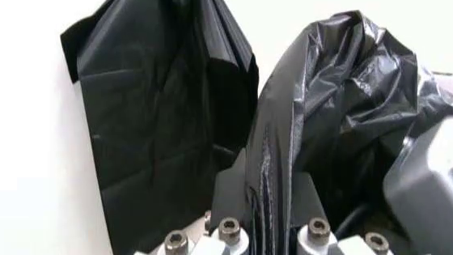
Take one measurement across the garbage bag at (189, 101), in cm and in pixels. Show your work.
Physical size ≈ 24.8 cm
Opposite edges: (89, 127), (257, 85)
Apparent size = √((257 - 89)² + (127 - 85)²) = 173 px
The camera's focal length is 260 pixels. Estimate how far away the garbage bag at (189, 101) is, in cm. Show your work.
Distance = focal length × physical size / apparent size = 260 × 24.8 / 173 = 37.3 cm
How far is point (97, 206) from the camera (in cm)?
42.3
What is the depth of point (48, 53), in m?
0.344
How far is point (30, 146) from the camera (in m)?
0.356
